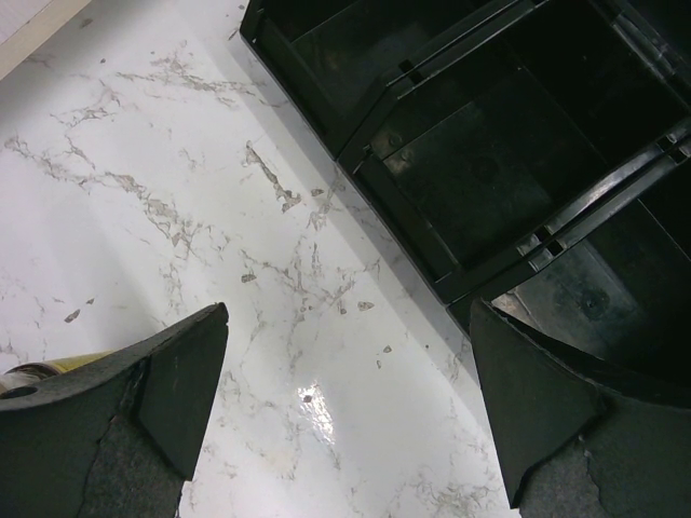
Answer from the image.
How far apart, point to point, are pixel column 424, row 312 and pixel column 347, row 68? Give it in cm. Just the number.
19.6
What's the distance between pixel column 270, row 79 and pixel column 585, row 17? Give it in cm. Just the number.
21.8
If I'm looking through this camera, how far away is pixel column 347, row 68? Give it in cm. Just the number.
32.7
Would you say pixel column 592, row 340 is behind pixel column 646, row 491, depth-wise, from the camera's view? Yes or no?
Yes.
Depth to pixel column 270, row 79, please. Give it in cm. Just the number.
32.7
How far is it from pixel column 592, row 340 over to pixel column 32, row 100? Give it in cm. Just the number.
45.4
